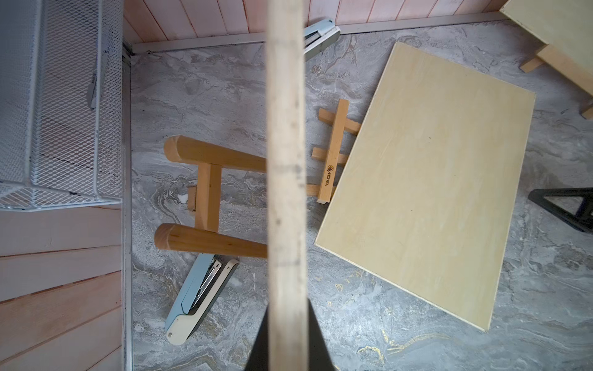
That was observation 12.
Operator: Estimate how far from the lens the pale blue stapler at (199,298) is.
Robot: 35.2 centimetres
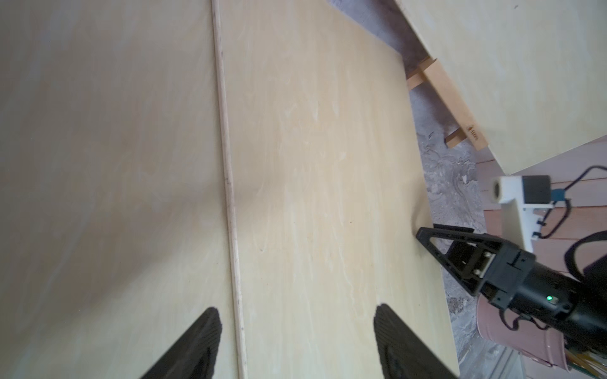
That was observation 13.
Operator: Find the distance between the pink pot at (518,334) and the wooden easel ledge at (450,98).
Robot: 42.4 centimetres
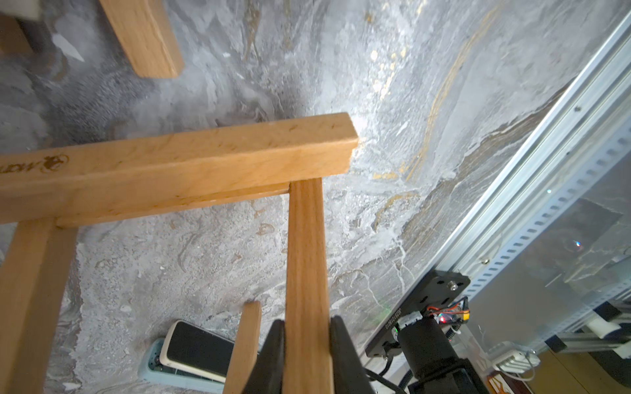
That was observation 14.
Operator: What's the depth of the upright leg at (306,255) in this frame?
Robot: 10.1 centimetres
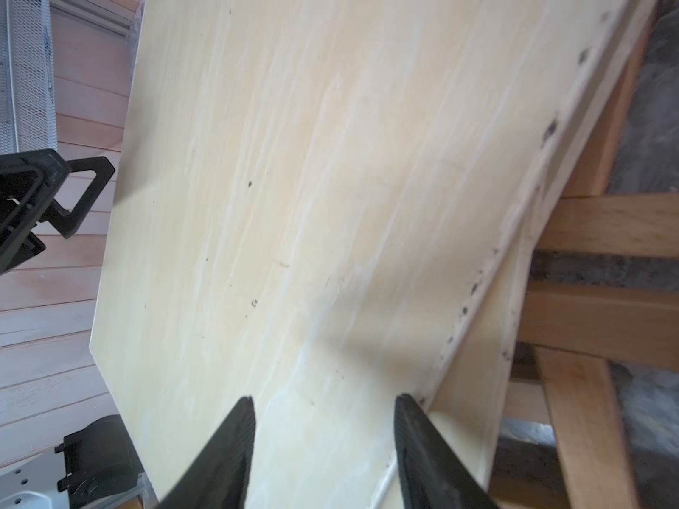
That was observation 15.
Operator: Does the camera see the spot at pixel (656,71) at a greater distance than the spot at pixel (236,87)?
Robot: no
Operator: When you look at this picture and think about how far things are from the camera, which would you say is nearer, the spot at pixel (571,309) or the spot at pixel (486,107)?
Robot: the spot at pixel (486,107)
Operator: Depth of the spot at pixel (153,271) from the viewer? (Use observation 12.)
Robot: 39.2 centimetres
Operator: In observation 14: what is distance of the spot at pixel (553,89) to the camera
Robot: 17.6 centimetres
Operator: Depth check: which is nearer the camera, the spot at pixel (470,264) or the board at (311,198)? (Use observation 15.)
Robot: the spot at pixel (470,264)
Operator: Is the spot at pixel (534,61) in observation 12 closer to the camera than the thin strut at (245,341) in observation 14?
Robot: no
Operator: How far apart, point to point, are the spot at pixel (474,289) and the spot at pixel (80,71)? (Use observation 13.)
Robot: 38.3 centimetres
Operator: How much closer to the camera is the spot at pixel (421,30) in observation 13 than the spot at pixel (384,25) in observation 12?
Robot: 19.5 centimetres
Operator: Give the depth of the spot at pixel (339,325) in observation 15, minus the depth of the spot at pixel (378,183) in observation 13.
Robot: -11.6 centimetres
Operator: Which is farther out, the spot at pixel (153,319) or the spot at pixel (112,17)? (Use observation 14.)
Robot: the spot at pixel (153,319)
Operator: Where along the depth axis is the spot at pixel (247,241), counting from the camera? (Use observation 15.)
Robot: 15.7 centimetres
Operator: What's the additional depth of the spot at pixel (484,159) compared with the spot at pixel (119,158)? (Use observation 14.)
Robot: 10.1 centimetres
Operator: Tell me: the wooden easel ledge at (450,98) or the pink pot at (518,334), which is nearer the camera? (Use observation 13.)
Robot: the wooden easel ledge
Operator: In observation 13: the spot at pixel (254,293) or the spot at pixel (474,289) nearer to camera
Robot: the spot at pixel (254,293)
